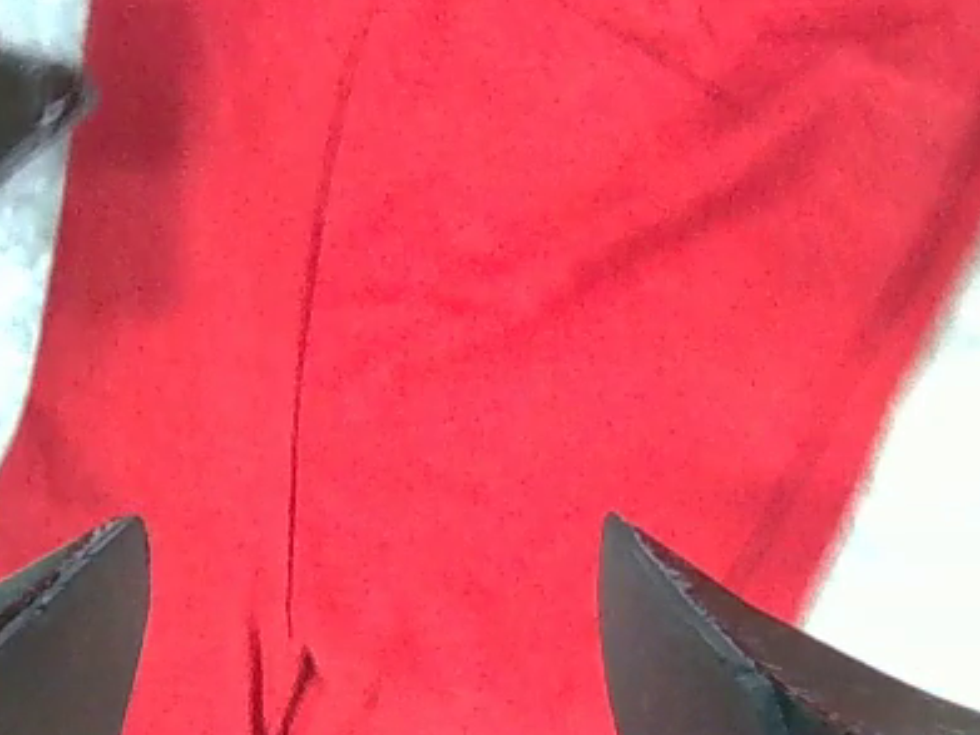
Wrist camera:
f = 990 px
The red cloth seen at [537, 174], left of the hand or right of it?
Right.
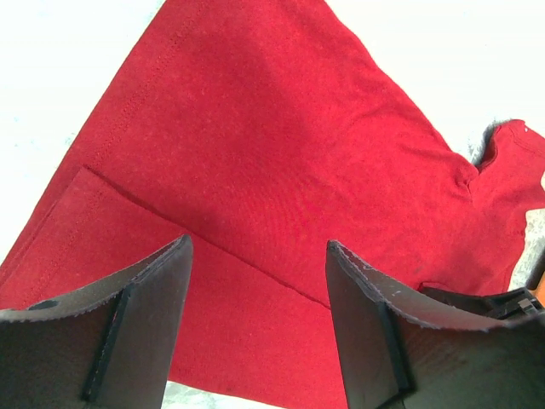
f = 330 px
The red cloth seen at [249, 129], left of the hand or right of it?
Left.
